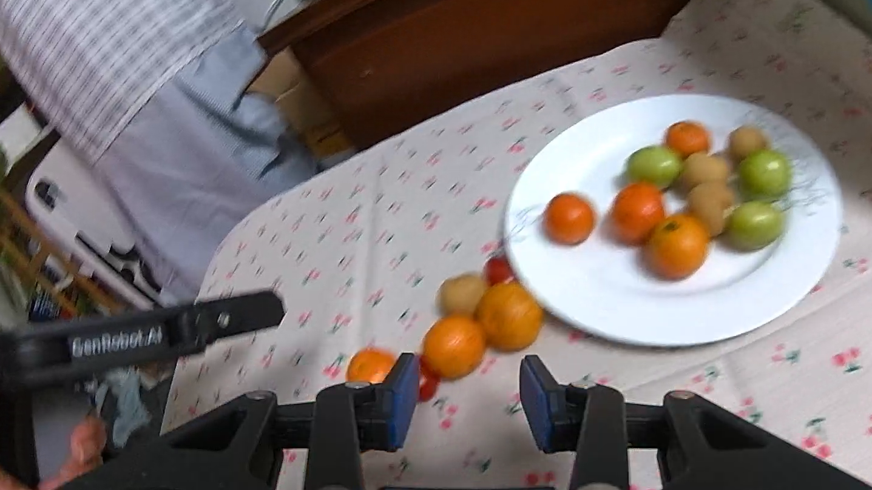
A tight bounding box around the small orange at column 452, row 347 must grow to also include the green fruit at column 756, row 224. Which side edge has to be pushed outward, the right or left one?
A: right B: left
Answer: A
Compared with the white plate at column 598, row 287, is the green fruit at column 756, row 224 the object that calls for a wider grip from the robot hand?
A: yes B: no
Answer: B
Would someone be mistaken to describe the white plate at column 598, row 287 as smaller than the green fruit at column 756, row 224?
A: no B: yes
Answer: B
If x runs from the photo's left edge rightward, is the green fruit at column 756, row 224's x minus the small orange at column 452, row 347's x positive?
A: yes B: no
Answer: A
